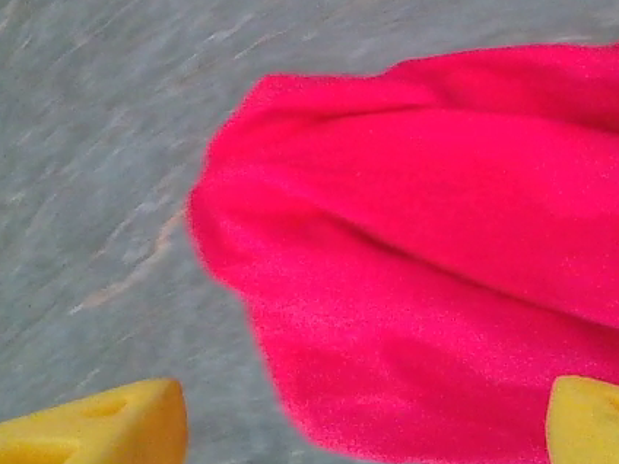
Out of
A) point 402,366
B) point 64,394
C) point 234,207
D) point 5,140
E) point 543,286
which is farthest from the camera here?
point 5,140

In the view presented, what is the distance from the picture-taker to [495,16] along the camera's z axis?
11.37 inches

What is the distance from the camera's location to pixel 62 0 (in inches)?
18.95

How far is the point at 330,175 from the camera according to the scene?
0.292 m

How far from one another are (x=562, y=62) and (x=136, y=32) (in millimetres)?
317

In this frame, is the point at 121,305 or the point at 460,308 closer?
the point at 460,308

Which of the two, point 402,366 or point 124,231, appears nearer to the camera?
point 402,366

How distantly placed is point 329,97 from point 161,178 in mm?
153

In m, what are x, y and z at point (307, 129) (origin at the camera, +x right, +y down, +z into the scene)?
(-0.001, -0.057, 0.313)

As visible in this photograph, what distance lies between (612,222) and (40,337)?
409 mm

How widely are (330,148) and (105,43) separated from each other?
24.7cm

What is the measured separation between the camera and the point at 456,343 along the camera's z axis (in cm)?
25.1

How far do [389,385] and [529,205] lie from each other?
4.21 inches

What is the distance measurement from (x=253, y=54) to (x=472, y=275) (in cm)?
21.0

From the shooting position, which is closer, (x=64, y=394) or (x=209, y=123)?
(x=209, y=123)

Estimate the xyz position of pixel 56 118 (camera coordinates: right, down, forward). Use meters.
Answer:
(-0.202, -0.091, 0.470)

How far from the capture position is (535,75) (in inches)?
9.86

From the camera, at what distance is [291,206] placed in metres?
0.301

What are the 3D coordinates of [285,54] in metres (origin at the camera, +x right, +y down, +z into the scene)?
(-0.015, -0.113, 0.358)

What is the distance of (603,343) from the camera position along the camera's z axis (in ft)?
0.739

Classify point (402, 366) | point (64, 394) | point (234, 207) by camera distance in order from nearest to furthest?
point (402, 366), point (234, 207), point (64, 394)

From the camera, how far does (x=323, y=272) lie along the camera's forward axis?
286 mm

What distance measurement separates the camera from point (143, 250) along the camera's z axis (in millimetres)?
407
